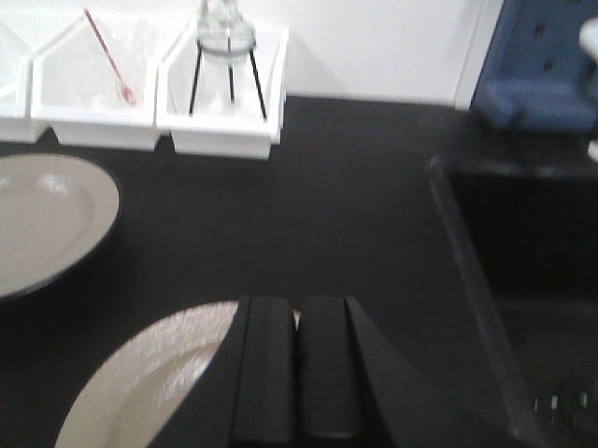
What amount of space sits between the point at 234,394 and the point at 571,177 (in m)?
0.69

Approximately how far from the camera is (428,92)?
2.600ft

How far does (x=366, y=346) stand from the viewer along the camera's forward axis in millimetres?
95

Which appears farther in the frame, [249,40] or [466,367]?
[249,40]

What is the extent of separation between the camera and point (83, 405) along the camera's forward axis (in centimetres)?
31.5

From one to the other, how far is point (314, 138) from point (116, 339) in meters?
0.40

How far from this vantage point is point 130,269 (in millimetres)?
473

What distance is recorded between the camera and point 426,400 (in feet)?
0.25

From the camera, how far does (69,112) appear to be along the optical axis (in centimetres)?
59.1

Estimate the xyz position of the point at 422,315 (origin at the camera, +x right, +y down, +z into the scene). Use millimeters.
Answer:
(119, 100, 444)

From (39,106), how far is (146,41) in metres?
0.22

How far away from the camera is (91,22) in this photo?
680 mm

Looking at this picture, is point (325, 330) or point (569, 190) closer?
point (325, 330)

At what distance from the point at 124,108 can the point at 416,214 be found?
465mm

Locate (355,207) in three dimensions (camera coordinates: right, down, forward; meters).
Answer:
(0.070, -0.004, 0.563)

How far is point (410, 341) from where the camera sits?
0.42 m

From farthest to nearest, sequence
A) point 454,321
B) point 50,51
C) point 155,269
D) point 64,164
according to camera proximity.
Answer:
point 50,51
point 64,164
point 155,269
point 454,321

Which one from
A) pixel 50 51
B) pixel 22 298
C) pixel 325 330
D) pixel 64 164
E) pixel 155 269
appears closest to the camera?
pixel 325 330

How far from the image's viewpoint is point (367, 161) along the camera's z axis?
0.64 meters

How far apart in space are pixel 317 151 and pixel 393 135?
129mm

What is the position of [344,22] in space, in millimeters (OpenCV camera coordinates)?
(72, -293, 725)

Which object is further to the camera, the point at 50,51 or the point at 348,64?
the point at 348,64

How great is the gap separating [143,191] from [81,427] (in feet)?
1.03
